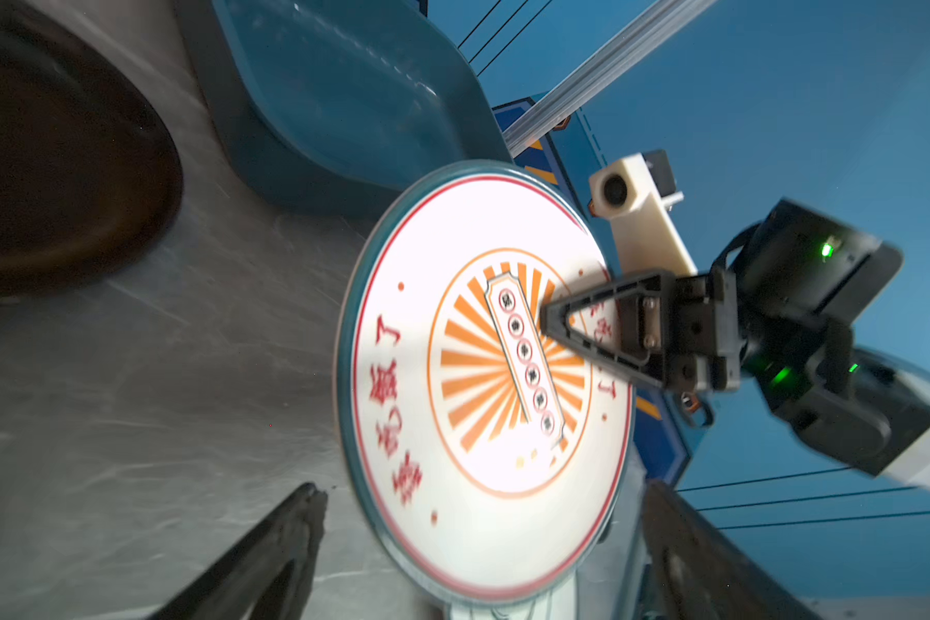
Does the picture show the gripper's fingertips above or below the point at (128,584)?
above
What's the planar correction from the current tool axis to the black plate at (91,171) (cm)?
19.5 centimetres left, 6.6 centimetres up
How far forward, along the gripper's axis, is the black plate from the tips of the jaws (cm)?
12.4 centimetres
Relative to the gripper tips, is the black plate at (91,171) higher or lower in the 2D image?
higher
